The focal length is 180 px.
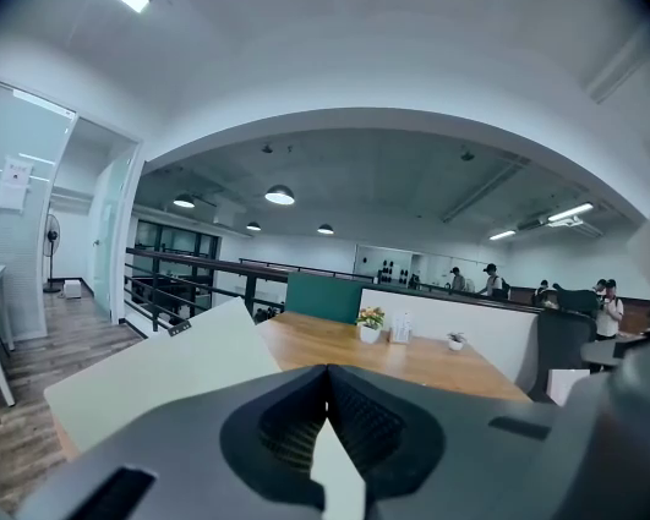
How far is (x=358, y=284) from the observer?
957 millimetres

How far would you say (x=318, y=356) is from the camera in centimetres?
53.8

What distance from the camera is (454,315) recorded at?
0.782 metres

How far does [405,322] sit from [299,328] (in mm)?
473

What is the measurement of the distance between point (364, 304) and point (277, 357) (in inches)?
20.91

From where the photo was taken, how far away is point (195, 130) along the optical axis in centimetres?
150.3

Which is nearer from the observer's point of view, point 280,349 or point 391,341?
point 280,349

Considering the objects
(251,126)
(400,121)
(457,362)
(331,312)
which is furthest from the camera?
(251,126)

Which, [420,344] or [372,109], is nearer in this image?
[420,344]

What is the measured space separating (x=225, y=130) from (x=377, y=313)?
1880mm

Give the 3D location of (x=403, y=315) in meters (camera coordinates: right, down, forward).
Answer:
(0.347, 0.240, 0.755)

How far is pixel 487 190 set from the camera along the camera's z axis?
3124 mm

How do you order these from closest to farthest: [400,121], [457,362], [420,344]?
[457,362] → [420,344] → [400,121]

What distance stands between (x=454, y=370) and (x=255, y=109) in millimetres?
2118

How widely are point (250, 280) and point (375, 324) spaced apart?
90.7 cm

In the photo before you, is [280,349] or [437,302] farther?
[437,302]

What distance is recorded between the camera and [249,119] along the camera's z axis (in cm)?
130.0

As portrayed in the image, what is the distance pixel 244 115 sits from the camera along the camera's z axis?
1.322 m

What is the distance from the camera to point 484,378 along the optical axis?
42.1cm

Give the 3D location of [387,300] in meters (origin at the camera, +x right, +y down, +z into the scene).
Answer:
(0.310, 0.198, 0.871)

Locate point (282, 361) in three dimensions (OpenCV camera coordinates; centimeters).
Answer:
(-12.5, 29.3, 48.0)

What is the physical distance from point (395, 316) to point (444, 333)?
0.317m

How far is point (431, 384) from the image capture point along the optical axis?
412 mm
